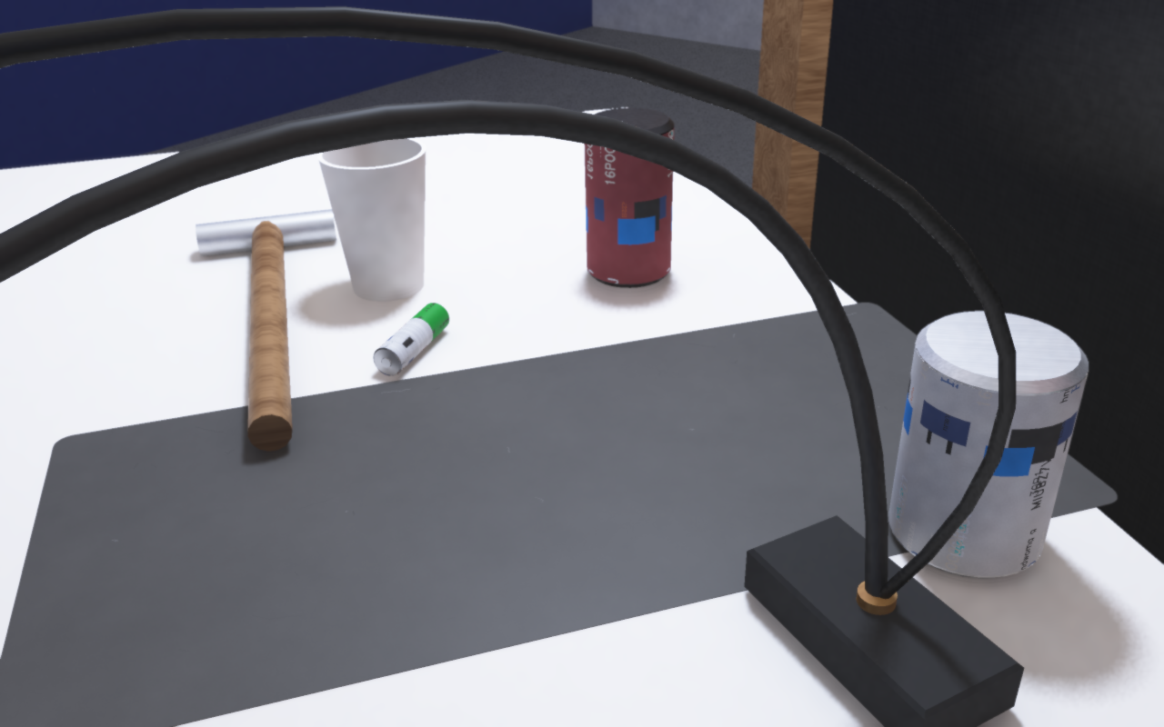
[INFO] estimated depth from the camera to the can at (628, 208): 29.5 inches
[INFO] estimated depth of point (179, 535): 21.1 inches
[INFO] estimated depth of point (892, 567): 18.3 inches
